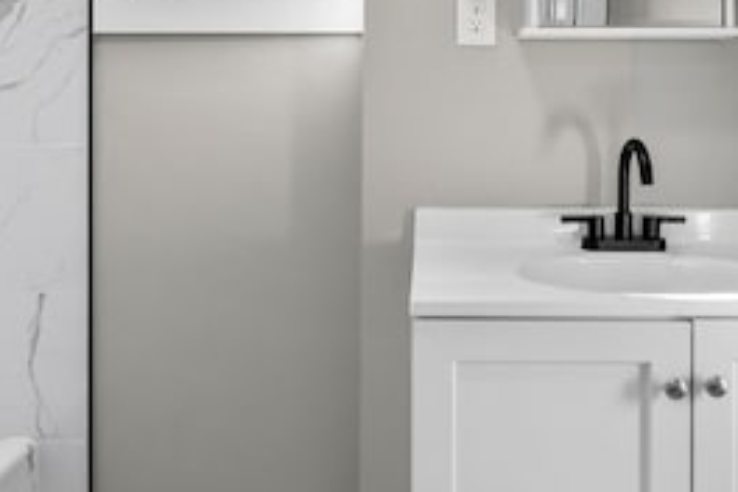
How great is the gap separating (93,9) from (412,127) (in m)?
0.76

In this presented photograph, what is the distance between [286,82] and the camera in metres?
2.31

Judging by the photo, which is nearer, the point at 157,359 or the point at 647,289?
the point at 647,289

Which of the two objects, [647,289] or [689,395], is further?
[647,289]

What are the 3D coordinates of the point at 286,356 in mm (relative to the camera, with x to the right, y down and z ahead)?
(-176, 234, 2384)

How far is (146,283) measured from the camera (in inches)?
94.0

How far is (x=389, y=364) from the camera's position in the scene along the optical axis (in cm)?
217

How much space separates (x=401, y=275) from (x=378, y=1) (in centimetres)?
54

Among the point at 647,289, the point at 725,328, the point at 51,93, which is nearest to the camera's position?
the point at 725,328

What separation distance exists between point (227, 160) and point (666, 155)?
93 cm

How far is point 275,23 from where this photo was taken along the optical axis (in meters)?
2.28

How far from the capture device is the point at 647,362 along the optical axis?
1485 mm

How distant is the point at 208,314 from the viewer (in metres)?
2.39

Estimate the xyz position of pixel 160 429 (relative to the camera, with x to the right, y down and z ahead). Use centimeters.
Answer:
(-45, 39, 242)

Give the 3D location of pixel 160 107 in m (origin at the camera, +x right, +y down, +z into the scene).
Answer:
(-0.45, -0.30, 2.34)

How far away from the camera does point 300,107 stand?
2.32 meters

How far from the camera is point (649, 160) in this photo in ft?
6.60

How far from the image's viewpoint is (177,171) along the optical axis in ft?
7.70

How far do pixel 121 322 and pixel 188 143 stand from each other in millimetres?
417

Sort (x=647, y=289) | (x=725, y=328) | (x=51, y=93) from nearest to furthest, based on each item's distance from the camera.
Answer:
(x=725, y=328) → (x=647, y=289) → (x=51, y=93)

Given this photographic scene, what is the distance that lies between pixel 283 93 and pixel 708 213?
93cm

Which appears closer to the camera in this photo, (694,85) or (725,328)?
(725,328)

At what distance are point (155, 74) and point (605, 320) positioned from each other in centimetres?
125
